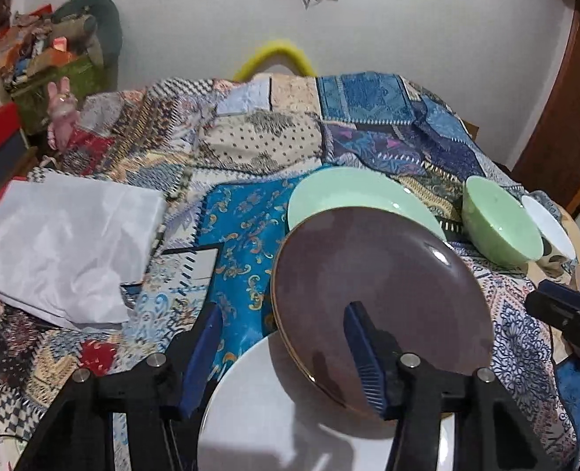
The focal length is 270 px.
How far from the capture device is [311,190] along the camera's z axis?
288 mm

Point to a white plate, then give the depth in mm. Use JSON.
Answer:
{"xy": [305, 439], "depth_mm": 136}

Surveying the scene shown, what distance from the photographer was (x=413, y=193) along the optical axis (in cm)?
33.3

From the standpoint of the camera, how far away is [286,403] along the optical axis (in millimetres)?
150

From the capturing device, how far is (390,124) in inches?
24.49

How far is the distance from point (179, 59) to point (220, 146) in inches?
46.16

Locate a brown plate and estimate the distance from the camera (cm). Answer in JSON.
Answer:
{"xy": [376, 280], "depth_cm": 21.0}

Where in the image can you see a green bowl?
(498, 223)

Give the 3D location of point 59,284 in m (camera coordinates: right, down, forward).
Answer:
(-0.383, 0.081, 0.322)

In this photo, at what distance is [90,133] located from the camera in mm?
560

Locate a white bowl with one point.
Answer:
[547, 228]

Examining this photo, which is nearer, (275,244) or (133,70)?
(275,244)

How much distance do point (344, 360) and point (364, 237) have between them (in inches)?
4.36

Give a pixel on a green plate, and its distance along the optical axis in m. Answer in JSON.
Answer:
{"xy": [349, 197], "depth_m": 0.308}

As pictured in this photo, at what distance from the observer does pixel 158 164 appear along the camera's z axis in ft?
1.732

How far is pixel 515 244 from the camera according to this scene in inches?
11.27

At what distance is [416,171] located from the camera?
15.61 inches

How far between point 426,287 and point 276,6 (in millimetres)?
1462

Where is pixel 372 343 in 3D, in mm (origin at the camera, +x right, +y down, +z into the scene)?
(30, 39, 88)

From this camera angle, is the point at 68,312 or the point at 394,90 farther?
the point at 394,90

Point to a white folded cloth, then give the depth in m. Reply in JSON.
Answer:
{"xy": [63, 245], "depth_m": 0.349}

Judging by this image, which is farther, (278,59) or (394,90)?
(278,59)

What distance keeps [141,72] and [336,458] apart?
1.719 m
